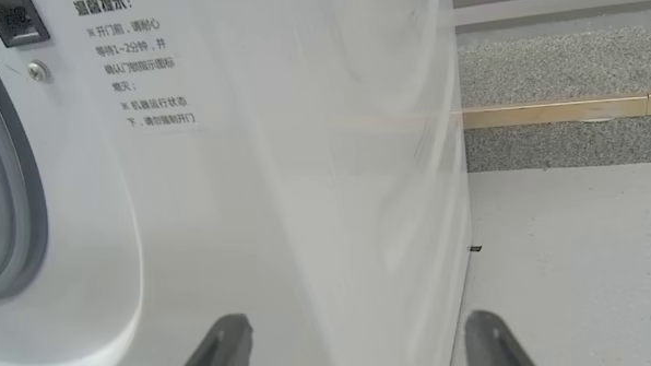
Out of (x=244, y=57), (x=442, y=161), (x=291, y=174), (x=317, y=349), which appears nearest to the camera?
(x=244, y=57)

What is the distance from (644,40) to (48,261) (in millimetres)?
966

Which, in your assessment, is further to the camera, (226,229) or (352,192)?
(352,192)

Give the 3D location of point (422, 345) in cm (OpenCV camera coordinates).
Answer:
(8.3, 14.1, 44.8)

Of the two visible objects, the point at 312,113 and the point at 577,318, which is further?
the point at 577,318

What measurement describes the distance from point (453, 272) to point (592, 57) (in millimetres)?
545

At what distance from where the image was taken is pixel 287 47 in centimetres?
21.9

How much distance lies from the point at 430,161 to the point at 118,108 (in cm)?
30.7

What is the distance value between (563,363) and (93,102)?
553 mm

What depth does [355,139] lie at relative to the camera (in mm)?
289

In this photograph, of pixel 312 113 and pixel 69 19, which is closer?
pixel 69 19

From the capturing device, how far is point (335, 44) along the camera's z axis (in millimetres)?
265

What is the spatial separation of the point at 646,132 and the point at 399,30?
0.624 meters

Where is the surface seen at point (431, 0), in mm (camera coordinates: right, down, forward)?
(89, -152, 466)

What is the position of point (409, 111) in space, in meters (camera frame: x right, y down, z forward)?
(0.060, -0.051, 0.397)

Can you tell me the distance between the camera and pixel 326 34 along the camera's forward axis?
0.827 feet

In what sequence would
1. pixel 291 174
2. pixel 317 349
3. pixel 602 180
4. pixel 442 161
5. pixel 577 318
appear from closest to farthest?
pixel 291 174
pixel 317 349
pixel 442 161
pixel 577 318
pixel 602 180

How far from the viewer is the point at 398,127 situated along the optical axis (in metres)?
0.368

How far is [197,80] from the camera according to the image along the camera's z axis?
0.634 feet

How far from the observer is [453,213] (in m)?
0.588

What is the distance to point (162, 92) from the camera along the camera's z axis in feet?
0.656

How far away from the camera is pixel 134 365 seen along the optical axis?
12.81 inches

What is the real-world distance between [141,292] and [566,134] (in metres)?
0.751
